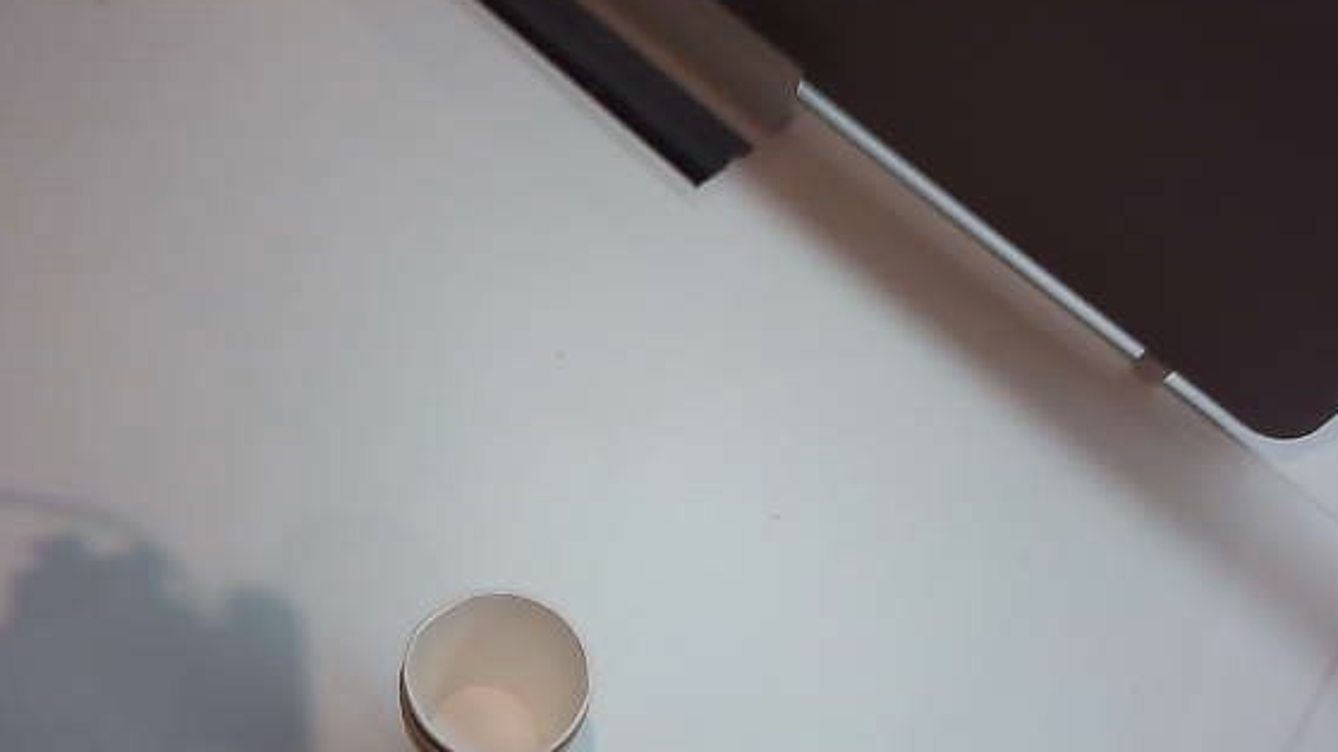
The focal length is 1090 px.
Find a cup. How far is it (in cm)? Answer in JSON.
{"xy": [496, 666], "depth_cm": 50.5}
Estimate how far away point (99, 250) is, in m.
0.623
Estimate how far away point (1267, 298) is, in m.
0.666
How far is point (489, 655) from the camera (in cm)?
49.5
